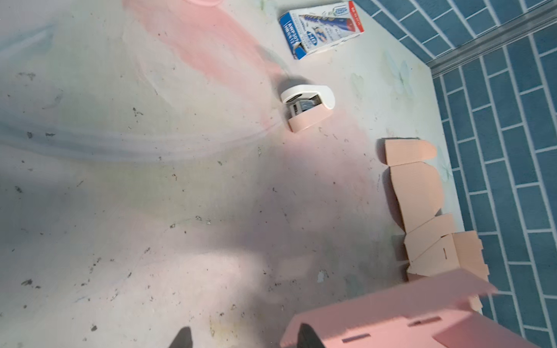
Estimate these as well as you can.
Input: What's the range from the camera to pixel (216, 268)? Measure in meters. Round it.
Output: 0.19 m.
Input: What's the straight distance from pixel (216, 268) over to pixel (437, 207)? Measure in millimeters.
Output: 499 mm.
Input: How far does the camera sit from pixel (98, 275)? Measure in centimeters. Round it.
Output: 14 cm.
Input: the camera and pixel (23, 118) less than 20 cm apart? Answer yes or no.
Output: Yes.
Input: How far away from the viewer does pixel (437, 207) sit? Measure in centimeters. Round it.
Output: 55 cm.
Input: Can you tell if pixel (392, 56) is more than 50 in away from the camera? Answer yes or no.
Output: No.
